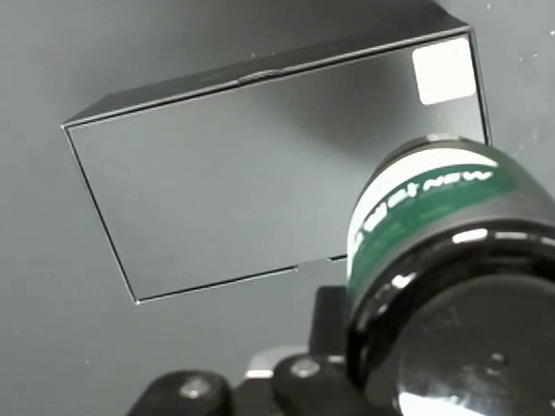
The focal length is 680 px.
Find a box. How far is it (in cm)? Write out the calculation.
Position in the image: (251, 175)
Opposite edges: (100, 216), (482, 98)
Size in pixels = sqrt((482 - 100)^2 + (216 - 98)^2) = 400 px
True size: about 19.8 cm
Depth = focal length * true size / size in pixels = 680 * 19.8 / 400 = 33.7 cm
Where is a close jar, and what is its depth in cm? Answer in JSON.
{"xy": [494, 310], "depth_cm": 13.7}
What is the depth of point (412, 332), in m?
0.138
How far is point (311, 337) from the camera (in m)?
0.139
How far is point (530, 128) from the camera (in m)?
0.411
